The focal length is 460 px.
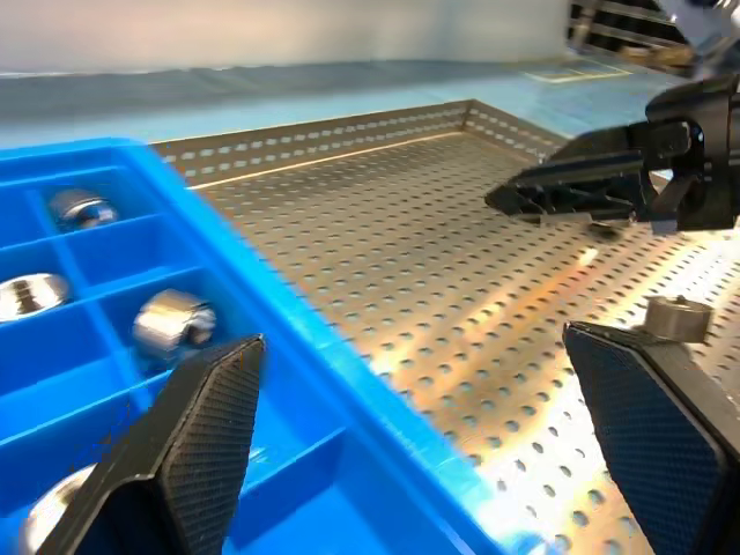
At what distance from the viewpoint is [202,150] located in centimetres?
39.1

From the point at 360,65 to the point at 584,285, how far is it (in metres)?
0.560

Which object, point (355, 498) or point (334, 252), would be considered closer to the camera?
point (355, 498)

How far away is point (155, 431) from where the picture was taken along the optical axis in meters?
0.065

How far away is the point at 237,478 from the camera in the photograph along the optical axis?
0.279ft

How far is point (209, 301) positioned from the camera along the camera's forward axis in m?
0.227

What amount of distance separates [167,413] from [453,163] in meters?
0.493

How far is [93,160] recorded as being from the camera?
26.4cm

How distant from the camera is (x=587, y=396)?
0.318 ft

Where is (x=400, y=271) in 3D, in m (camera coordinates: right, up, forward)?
(0.023, 0.006, 0.344)

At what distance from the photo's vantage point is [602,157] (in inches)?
8.70

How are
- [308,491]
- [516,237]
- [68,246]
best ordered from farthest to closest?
[516,237] → [68,246] → [308,491]

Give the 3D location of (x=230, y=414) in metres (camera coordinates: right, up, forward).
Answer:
(-0.025, -0.025, 0.083)

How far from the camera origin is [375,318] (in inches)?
11.83

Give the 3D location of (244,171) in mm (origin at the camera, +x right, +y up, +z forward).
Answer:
(-118, 102, 429)

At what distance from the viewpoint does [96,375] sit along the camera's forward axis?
0.215 metres

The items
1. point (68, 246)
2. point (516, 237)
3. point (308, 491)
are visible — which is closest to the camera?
point (308, 491)

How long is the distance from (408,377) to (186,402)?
20.4 centimetres

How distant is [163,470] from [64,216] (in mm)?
237

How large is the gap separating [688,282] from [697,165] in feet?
0.753

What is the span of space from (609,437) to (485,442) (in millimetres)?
161

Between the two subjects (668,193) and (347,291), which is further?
(347,291)

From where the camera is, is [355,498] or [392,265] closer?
[355,498]
